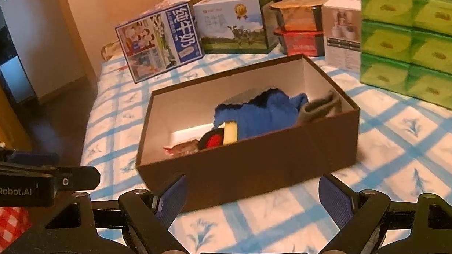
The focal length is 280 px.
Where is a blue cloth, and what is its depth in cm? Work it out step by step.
Pixel: (271, 111)
Edge pixels: (214, 126), (307, 100)
Apparent size = sqrt((307 - 214)^2 + (126 - 100)^2) = 97 px
Real size: about 18.1 cm
Depth = focal length * real size / apparent size = 280 * 18.1 / 97 = 52.2 cm
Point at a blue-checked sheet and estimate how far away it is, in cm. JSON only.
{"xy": [416, 147], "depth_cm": 44.4}
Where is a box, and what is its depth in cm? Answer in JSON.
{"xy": [273, 160], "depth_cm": 40.1}
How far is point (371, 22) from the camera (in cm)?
57.5
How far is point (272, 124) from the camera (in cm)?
46.9
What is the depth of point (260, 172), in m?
0.409
